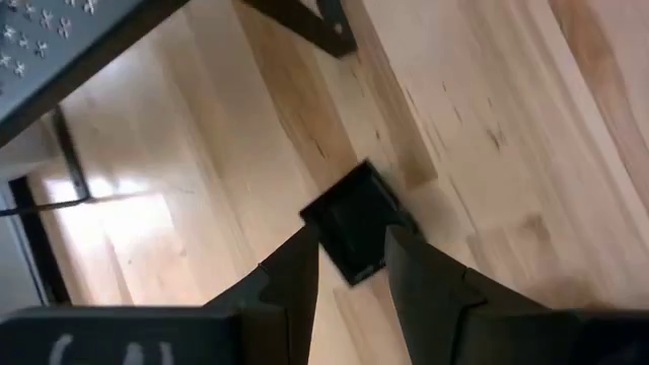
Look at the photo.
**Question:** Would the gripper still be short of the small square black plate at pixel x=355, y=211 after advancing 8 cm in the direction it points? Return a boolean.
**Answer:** True

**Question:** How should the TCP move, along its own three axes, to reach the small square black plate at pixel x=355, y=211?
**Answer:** Right 0.9 cm, down 4.0 cm, forward 11.4 cm

